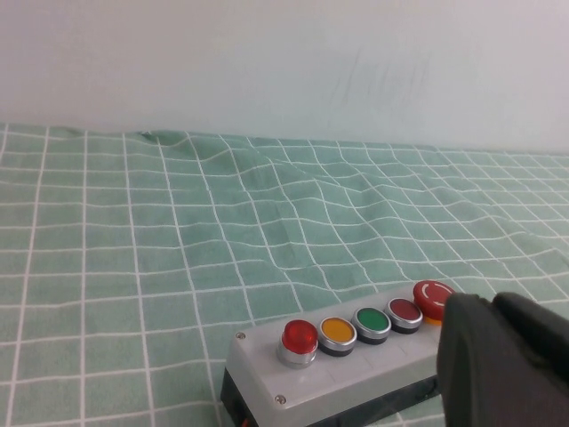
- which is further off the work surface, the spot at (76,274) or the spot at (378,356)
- The spot at (378,356)
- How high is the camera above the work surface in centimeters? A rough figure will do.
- Approx. 35 centimeters
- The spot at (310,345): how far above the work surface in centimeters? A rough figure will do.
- Approx. 8 centimeters
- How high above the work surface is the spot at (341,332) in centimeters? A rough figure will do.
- Approx. 8 centimeters
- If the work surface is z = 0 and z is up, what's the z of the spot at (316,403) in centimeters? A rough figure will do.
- Approx. 6 centimeters
